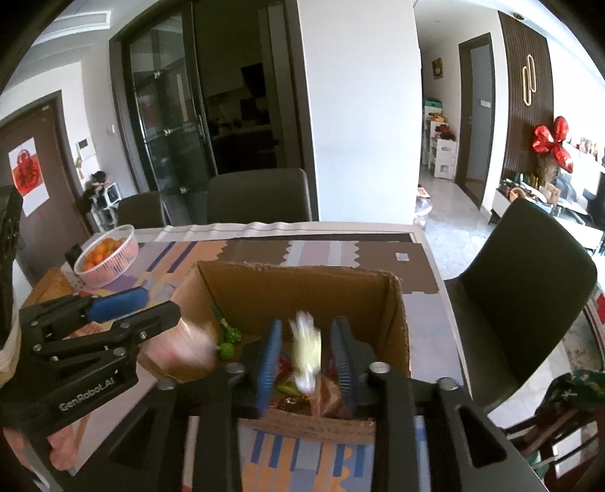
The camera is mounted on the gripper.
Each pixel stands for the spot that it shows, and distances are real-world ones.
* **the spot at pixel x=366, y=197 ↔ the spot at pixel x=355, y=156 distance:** 25.4 cm
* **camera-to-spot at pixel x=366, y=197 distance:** 130.6 cm
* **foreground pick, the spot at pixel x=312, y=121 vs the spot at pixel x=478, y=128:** the spot at pixel x=312, y=121
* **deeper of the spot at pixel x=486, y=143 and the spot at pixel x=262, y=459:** the spot at pixel x=486, y=143
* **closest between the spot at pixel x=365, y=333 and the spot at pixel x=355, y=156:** the spot at pixel x=365, y=333
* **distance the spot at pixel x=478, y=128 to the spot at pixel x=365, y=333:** 338.2 cm
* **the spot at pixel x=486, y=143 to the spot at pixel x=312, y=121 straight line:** 254.5 cm
